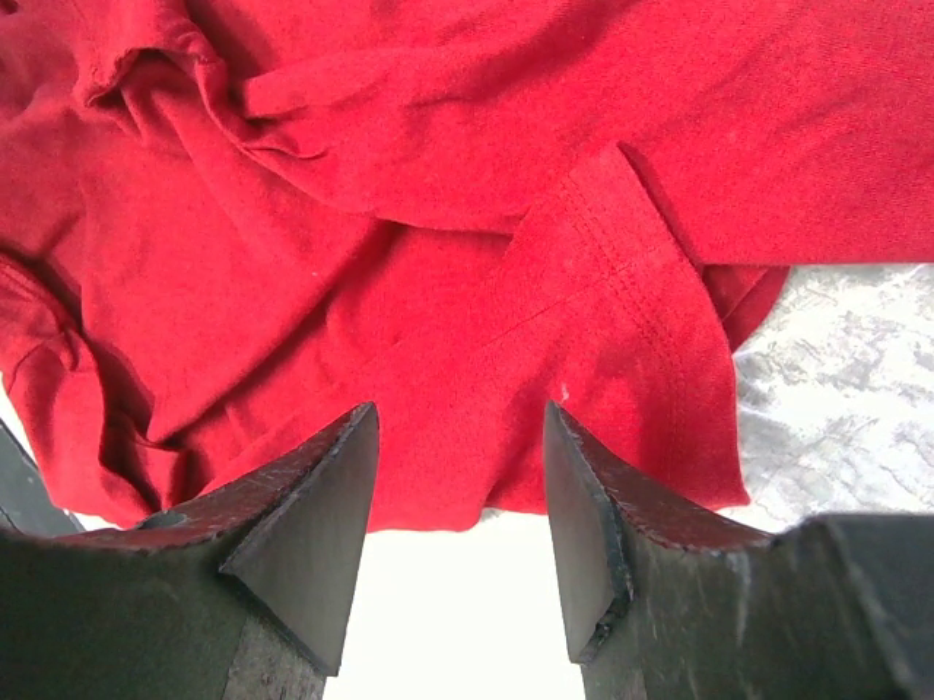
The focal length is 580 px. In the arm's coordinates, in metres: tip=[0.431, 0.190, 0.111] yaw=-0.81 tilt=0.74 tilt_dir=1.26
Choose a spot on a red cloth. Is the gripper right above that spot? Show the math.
Red cloth: pixel (456, 212)
Spot straight below the gripper: (530, 364)
Gap right in the picture ≈ -0.033 m
Gap up in the picture ≈ 0.051 m
Picture right, in the arm's axes = (cos(yaw), sin(yaw)) = (cos(-0.81), sin(-0.81)) = (0.689, -0.724)
Picture up, in the arm's axes = (-sin(yaw), cos(yaw)) = (0.724, 0.689)
Move = gap right × picture right + gap up × picture up = -0.033 × (0.689, -0.724) + 0.051 × (0.724, 0.689) = (0.014, 0.059) m
New position = tip + move = (0.431, 0.190) + (0.014, 0.059) = (0.445, 0.249) m
Length of the move = √(0.014² + 0.059²) = 0.061 m
Lined up (within 0.02 m)? 0.061 ≥ 0.02, so no
